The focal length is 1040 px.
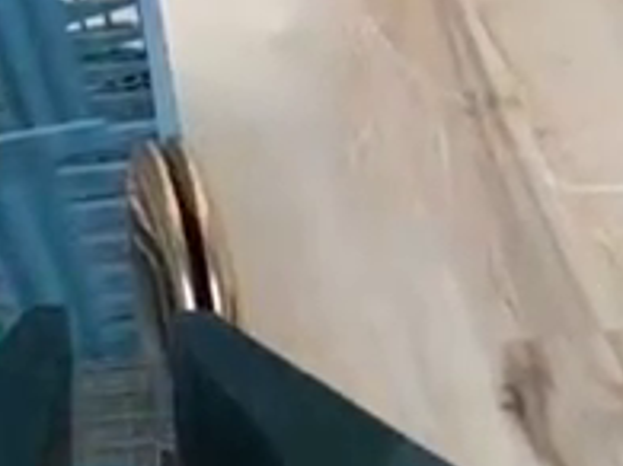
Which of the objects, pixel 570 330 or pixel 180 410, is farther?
pixel 570 330

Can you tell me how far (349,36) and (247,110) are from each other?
0.057m

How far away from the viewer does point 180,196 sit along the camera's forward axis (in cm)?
14.1

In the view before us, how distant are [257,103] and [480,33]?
0.094 metres

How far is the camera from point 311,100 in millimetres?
423

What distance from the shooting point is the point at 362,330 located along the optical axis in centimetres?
35.5

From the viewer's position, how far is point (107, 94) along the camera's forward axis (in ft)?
1.168

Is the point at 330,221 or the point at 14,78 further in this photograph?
the point at 330,221

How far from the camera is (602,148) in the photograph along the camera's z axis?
402 millimetres

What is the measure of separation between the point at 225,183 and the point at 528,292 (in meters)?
0.111

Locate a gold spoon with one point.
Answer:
(167, 231)

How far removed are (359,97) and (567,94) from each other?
2.91 inches

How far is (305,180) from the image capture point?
15.65 inches

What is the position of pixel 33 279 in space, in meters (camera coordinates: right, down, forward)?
(-0.079, 0.014, 0.291)

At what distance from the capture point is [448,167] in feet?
1.309

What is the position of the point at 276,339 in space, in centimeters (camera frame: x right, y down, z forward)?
(-1.3, 3.5, 35.3)

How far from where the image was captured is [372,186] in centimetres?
39.4

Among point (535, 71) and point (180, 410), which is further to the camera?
point (535, 71)
